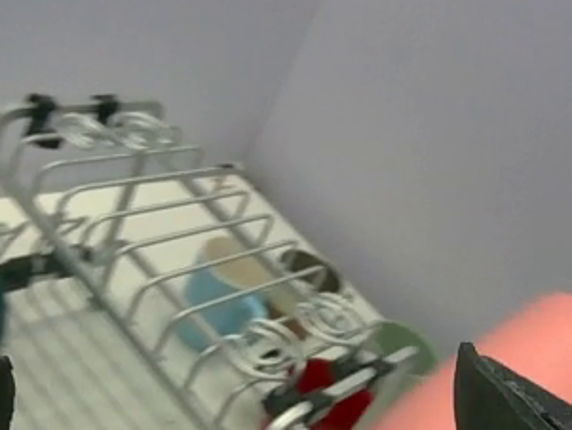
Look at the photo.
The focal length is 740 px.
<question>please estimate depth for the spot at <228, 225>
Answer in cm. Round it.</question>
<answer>Depth: 59 centimetres.</answer>
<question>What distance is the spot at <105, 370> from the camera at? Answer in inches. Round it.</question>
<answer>It's 27 inches away.</answer>
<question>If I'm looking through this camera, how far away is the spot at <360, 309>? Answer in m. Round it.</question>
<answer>Roughly 0.96 metres.</answer>
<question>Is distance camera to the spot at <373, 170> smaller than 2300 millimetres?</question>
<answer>Yes.</answer>
